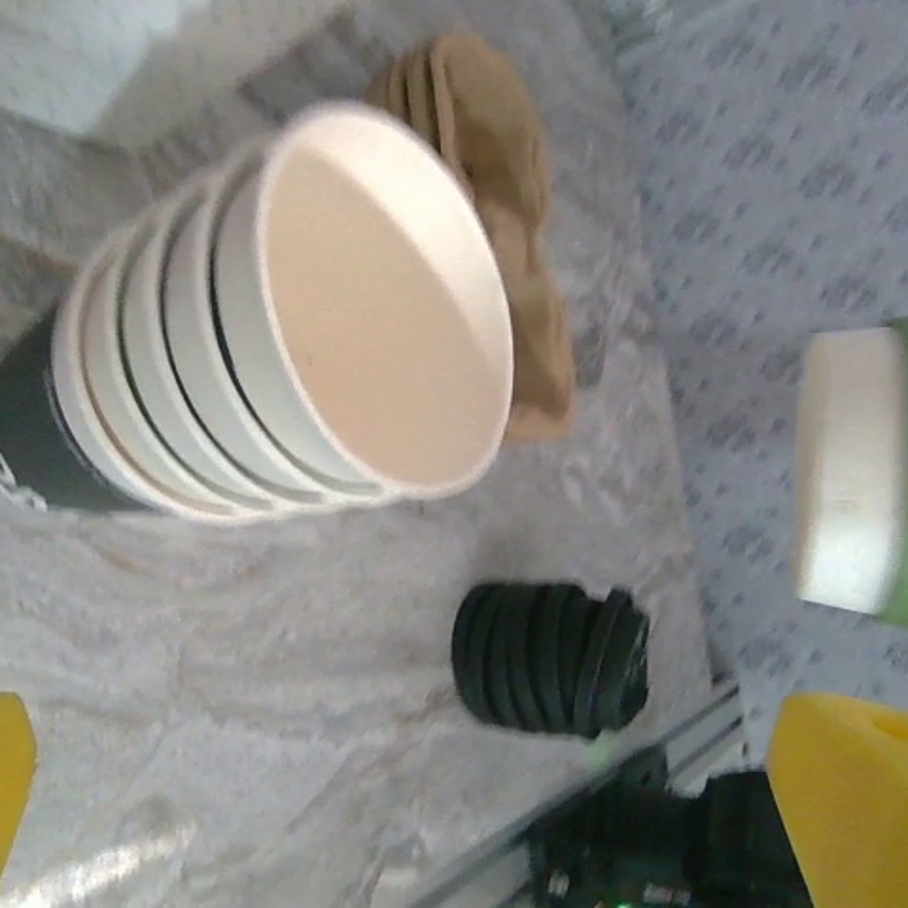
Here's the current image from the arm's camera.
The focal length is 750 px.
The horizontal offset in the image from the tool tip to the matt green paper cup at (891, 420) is 92 millimeters right.
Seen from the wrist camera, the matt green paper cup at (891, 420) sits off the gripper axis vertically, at 18 millimeters up.
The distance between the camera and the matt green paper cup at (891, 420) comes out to 137 millimeters.
